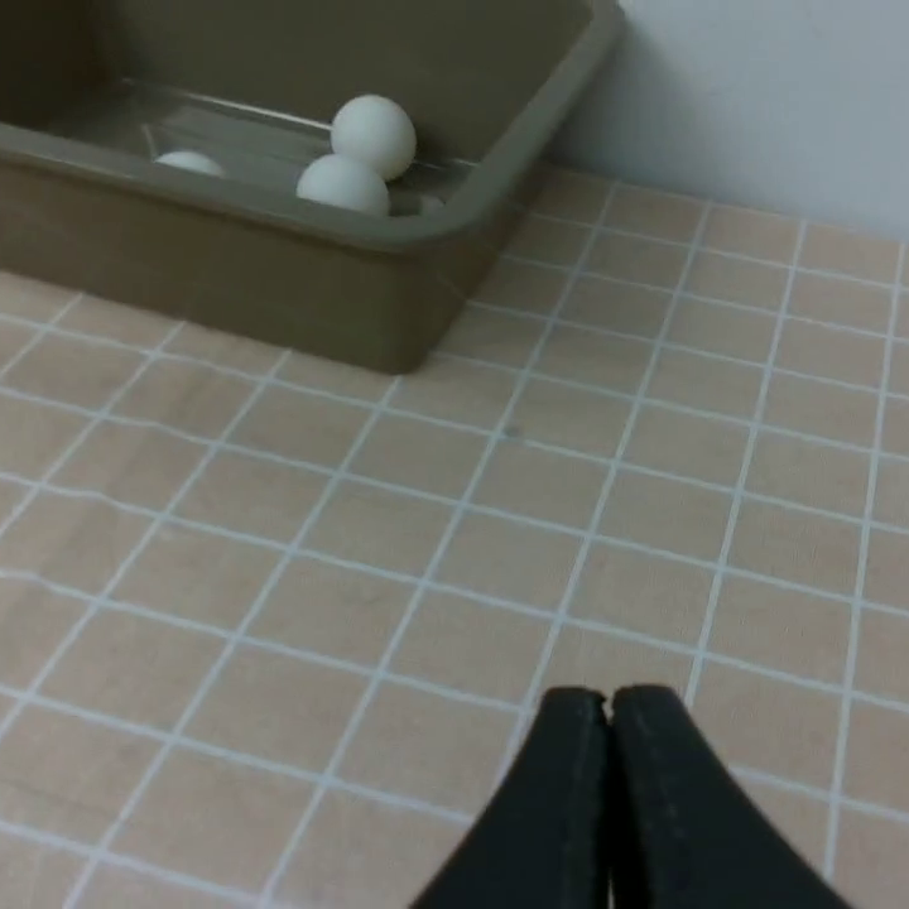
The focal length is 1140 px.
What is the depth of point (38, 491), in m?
0.408
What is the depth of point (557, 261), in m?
0.538
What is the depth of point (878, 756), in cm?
35.2
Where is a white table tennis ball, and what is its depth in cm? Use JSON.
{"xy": [375, 136], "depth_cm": 53.9}
